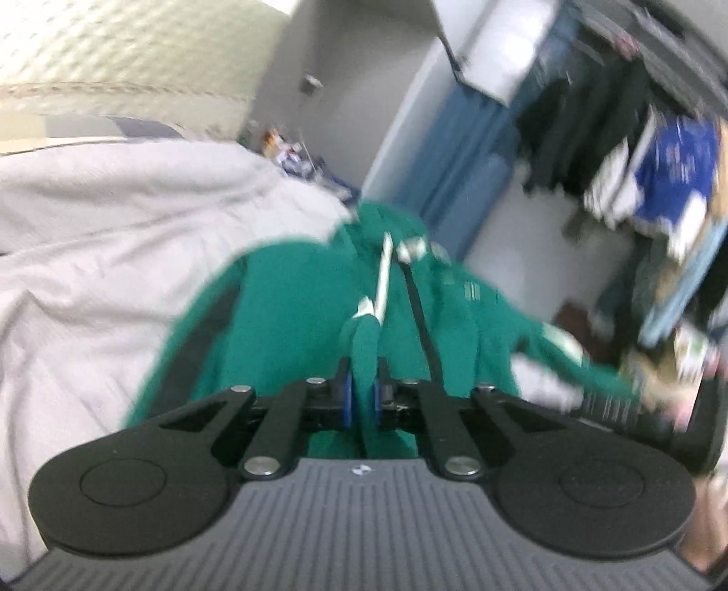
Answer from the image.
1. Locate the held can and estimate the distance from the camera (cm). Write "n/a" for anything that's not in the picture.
n/a
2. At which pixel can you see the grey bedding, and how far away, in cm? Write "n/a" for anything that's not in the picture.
column 113, row 254, 34.6 centimeters
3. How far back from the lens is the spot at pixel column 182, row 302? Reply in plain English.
About 36.1 centimeters from the camera.
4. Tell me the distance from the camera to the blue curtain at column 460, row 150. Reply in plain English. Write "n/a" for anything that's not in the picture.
203.0 centimeters from the camera.
